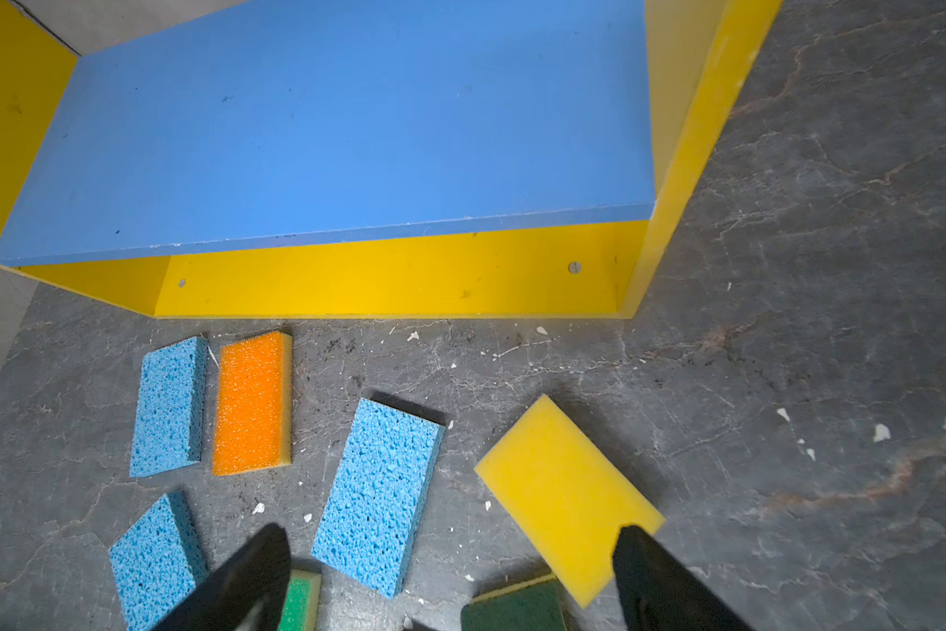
1. Would 'it's to the left of the thick yellow sponge @ [566, 495]' be a correct hint for locating the scourer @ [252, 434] in this photo?
Yes.
2. If the image were rotated 180 degrees in its own plane, which side of the scourer would the thick yellow sponge @ [566, 495] be on, left or right?
Left.
